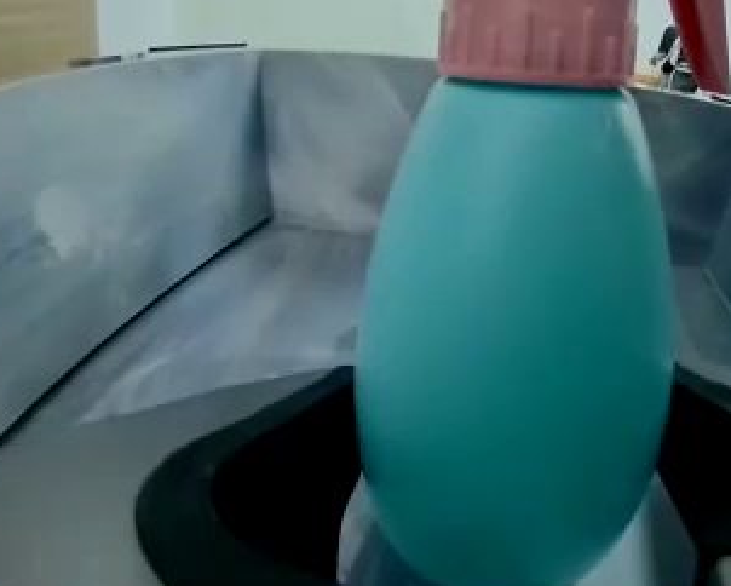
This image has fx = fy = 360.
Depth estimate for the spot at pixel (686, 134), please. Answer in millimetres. 146 mm
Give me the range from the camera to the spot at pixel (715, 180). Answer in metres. 0.152 m
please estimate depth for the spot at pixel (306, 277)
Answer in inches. 9.9 in
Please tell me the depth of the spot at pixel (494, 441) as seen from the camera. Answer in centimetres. 7.5 cm
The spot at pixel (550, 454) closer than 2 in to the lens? no
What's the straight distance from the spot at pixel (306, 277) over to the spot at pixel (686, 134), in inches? 10.3 in
